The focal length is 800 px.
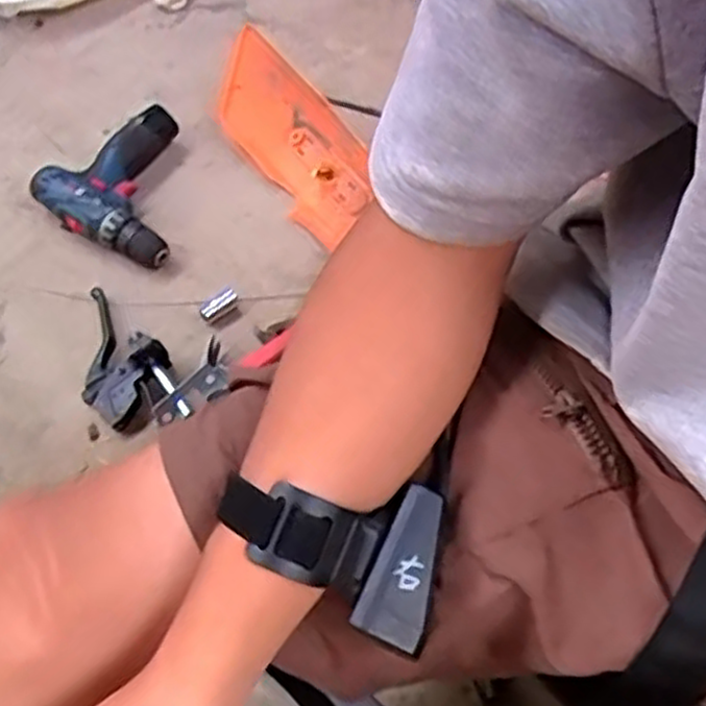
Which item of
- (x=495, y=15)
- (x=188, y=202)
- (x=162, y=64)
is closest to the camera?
(x=495, y=15)

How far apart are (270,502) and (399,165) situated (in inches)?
5.98

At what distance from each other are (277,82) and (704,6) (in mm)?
775

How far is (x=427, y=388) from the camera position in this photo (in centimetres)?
35.1

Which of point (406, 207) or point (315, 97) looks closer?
point (406, 207)

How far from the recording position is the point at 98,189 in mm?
874

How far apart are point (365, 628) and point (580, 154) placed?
206 millimetres

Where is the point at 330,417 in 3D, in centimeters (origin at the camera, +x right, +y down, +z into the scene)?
(-1.0, 2.8, 34.0)

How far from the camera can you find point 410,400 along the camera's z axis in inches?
13.67

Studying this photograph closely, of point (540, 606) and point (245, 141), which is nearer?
point (540, 606)

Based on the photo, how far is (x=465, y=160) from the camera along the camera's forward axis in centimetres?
31.2

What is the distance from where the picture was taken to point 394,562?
34.4 cm

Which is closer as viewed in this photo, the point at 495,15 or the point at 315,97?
the point at 495,15

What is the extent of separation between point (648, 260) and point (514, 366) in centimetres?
7.5

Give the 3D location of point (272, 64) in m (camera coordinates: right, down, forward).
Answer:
(-0.102, -0.363, 0.992)

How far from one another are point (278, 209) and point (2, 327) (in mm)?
329

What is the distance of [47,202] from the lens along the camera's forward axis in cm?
86.2

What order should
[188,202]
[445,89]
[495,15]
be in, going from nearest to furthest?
[495,15] → [445,89] → [188,202]

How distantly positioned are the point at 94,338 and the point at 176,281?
0.11 metres

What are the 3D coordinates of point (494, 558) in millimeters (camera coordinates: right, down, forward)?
(62, 91, 360)

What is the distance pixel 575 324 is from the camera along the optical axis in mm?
387

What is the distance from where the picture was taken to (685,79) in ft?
0.85

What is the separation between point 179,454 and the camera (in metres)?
0.40
